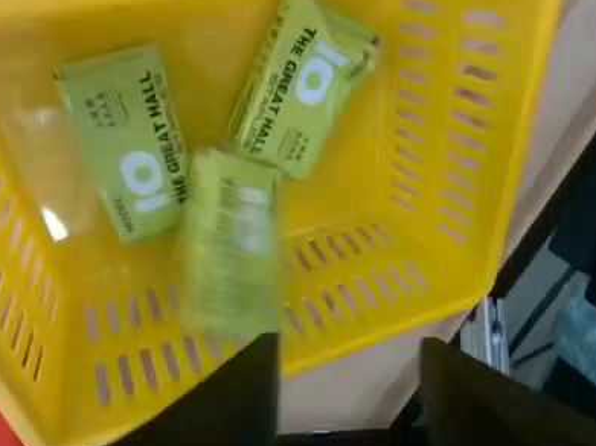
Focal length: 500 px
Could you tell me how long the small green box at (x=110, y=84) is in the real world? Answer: 6.9 cm.
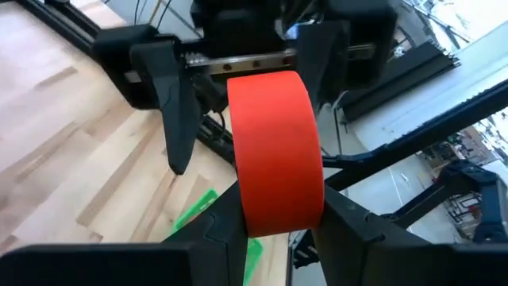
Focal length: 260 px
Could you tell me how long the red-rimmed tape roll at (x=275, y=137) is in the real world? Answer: 5.6 cm.
